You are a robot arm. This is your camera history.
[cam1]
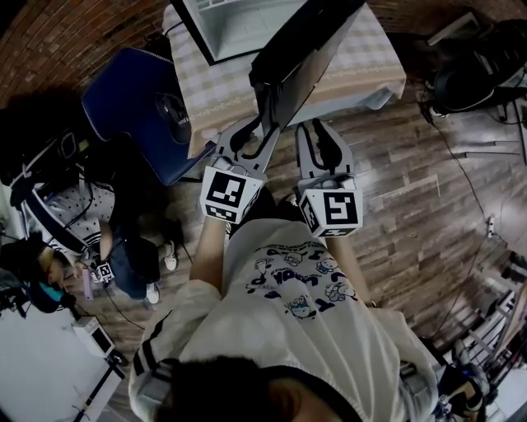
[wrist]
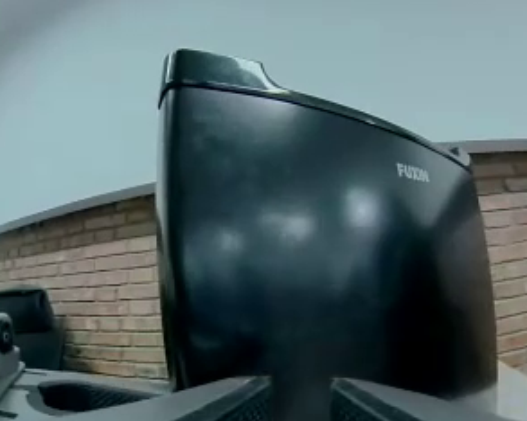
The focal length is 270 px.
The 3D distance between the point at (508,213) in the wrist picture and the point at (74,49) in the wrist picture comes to 209.5 cm.
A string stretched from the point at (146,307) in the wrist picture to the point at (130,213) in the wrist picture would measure 37.4 cm.
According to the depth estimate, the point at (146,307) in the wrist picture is 94.7 cm from the camera.
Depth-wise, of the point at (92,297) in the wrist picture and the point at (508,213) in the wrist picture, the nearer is the point at (508,213) in the wrist picture.
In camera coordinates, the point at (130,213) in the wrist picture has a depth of 105.7 cm.
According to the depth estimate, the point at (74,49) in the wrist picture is 123.4 cm from the camera.
